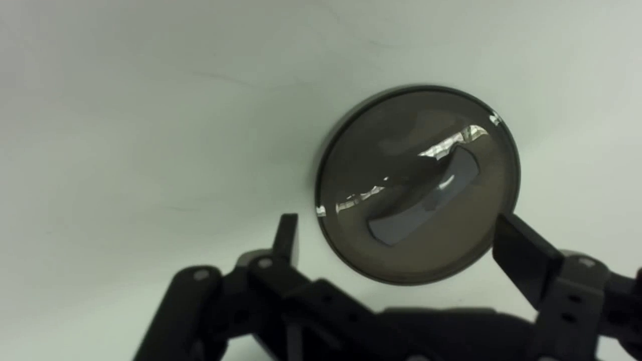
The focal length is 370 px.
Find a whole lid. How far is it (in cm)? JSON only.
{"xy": [381, 151], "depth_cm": 19.8}
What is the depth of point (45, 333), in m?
0.213
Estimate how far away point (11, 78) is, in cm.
17.3
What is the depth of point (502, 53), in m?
0.191
